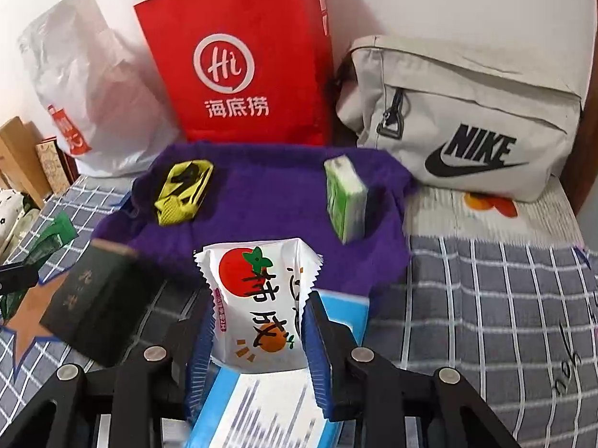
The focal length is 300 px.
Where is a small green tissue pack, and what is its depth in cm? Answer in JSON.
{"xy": [343, 196], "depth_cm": 25.8}
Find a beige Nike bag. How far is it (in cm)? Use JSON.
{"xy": [468, 118], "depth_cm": 25.4}
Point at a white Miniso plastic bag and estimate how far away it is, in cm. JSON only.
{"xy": [90, 88], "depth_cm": 34.0}
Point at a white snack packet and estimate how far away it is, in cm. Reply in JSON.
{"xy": [258, 305], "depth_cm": 11.5}
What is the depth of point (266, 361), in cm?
11.3
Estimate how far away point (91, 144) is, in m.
0.41
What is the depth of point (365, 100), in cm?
32.6
